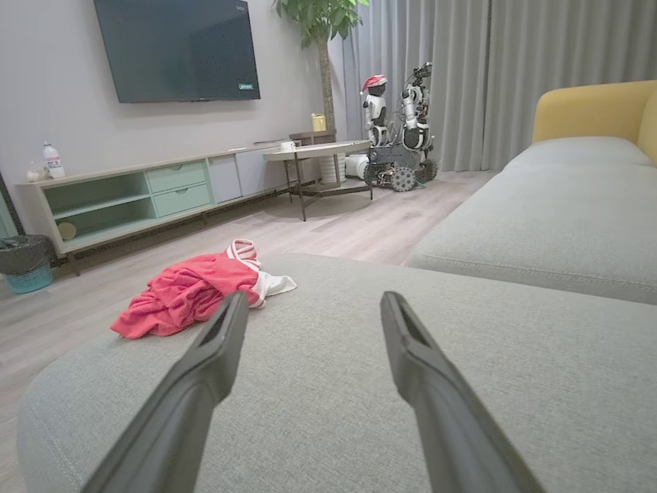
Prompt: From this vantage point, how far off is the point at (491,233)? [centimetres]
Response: It's 68.4 cm away.

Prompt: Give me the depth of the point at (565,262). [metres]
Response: Around 0.565 m.

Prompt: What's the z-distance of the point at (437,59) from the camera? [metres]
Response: Looks like 3.523 m.

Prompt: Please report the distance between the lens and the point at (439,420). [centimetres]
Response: The depth is 6.4 cm.

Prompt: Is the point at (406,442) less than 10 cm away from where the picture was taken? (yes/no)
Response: no

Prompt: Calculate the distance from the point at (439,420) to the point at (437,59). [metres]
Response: It comes to 4.077 m.

